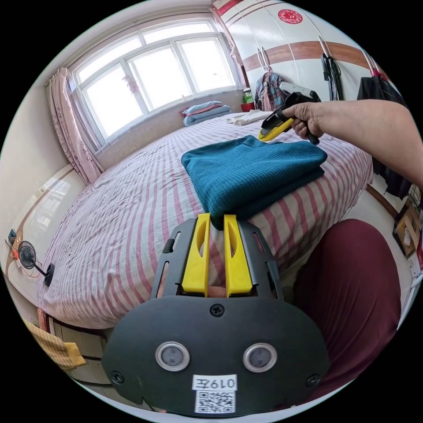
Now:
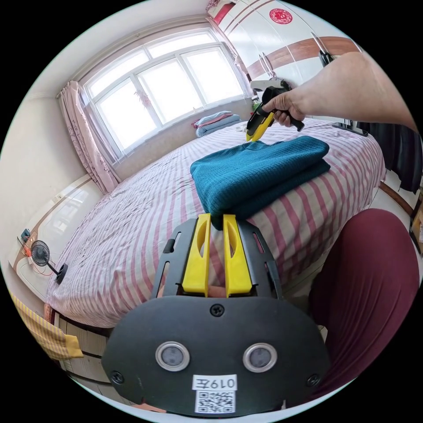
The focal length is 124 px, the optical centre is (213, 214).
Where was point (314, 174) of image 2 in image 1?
[310, 179]
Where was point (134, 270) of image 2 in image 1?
[130, 272]
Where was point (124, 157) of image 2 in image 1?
[108, 146]
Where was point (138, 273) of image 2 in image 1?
[135, 276]
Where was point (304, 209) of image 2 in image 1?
[299, 212]
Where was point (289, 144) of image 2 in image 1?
[289, 147]
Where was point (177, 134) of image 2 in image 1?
[164, 122]
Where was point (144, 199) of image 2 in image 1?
[131, 192]
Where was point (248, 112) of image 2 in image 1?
[239, 104]
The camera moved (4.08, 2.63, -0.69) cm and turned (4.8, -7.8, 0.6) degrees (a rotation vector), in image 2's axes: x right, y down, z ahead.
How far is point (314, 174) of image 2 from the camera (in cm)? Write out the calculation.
In image 1: (310, 179)
Lens distortion: too large to triangulate
Depth: about 26.0 cm
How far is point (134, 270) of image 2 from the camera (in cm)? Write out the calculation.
In image 1: (130, 272)
Lens distortion: too large to triangulate
Depth: about 30.2 cm
